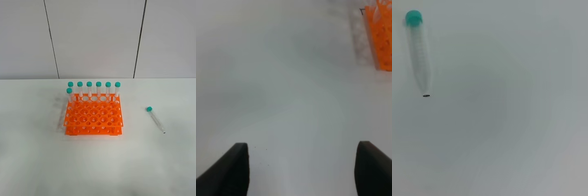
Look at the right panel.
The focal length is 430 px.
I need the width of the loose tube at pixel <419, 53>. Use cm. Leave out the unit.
2.3
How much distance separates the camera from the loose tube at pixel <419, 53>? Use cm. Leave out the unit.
51.1
